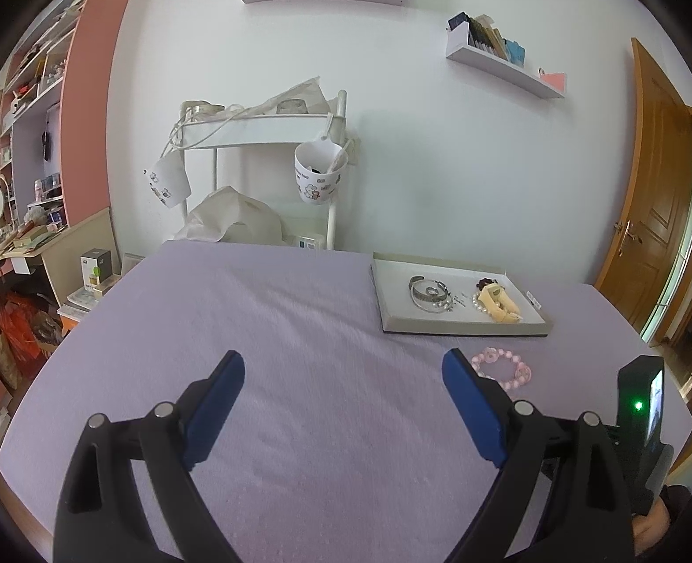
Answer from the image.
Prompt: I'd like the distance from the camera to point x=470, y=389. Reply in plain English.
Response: Point x=470, y=389 lies at roughly 85 millimeters from the camera.

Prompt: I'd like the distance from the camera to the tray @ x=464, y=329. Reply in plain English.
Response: The tray @ x=464, y=329 lies at roughly 336 millimeters from the camera.

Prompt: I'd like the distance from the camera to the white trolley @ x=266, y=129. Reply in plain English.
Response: The white trolley @ x=266, y=129 lies at roughly 457 millimeters from the camera.

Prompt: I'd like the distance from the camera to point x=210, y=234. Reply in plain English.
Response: Point x=210, y=234 lies at roughly 515 millimeters from the camera.

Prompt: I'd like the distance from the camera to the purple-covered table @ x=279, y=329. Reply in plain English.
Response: The purple-covered table @ x=279, y=329 lies at roughly 321 millimeters from the camera.

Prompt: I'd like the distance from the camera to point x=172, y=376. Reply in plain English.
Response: Point x=172, y=376 lies at roughly 231 millimeters from the camera.

